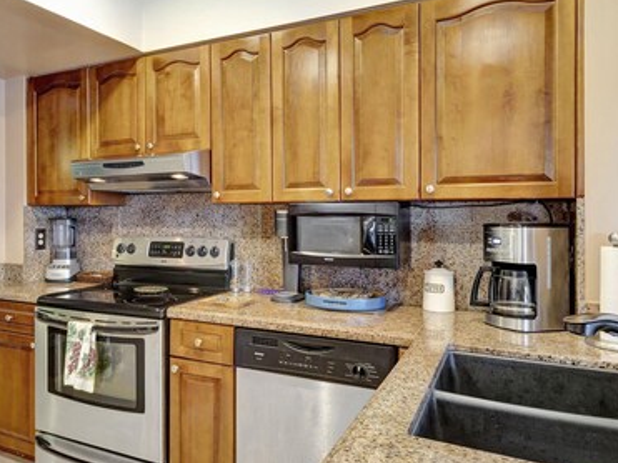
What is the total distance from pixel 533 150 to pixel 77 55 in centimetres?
218

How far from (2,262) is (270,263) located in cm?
169

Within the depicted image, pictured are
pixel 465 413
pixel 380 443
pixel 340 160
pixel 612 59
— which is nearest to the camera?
pixel 380 443

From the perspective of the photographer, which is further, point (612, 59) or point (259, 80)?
point (259, 80)

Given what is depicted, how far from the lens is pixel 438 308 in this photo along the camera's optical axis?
2232 millimetres

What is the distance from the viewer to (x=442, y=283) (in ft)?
7.31

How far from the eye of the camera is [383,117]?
7.07 feet

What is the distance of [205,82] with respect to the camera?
2432 mm

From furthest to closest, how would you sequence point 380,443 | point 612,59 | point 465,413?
1. point 612,59
2. point 465,413
3. point 380,443

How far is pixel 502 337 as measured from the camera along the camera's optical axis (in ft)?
6.00

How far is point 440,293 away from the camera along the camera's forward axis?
7.31 feet

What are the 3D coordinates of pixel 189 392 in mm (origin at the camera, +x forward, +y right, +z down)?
(2164, -514, 675)

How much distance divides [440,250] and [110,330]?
150 cm

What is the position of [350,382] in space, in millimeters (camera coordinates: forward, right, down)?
(1927, 134, 533)

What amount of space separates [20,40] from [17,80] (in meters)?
0.76

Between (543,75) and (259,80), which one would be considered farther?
(259,80)

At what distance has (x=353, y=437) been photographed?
0.99m

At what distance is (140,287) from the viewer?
2.66 m

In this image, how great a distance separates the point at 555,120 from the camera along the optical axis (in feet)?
6.40

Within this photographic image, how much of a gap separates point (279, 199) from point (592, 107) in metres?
1.21

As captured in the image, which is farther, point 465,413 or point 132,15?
point 132,15

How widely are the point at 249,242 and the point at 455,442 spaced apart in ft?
5.07

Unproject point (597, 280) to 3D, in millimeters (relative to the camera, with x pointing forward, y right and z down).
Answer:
(1954, 958, 159)
